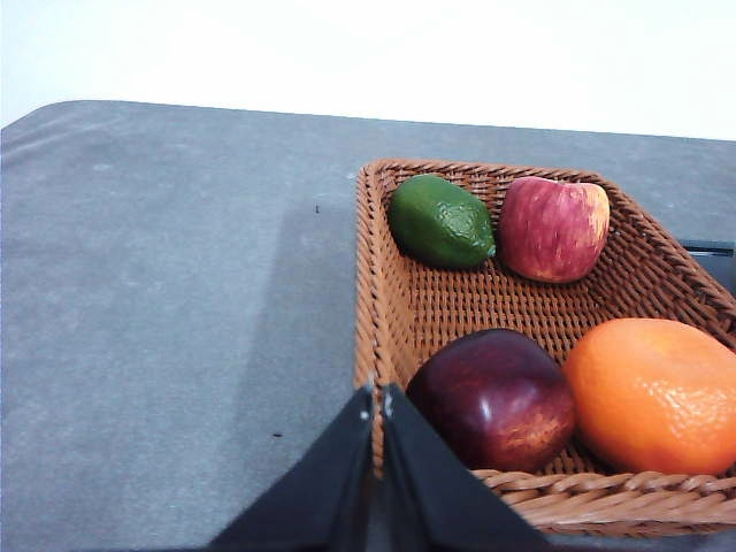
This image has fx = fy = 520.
Point column 482, row 340 is at a depth of 21.6 centimeters.
From the viewpoint of this photo, point column 32, row 60 is 64.9 centimeters away.
The distance from the camera to point column 297, row 332 is 32.2 centimeters.
Comparing how far point column 155, row 398 and point column 322, row 246 are from the camera, the nearer is point column 155, row 398.
Point column 255, row 125 sits 64.4 centimeters from the camera.
Point column 38, row 477 lies at a distance from point column 155, row 398 of about 5.9 centimeters.
From the viewpoint of this photo, point column 38, row 477 is 22.7 centimeters away.
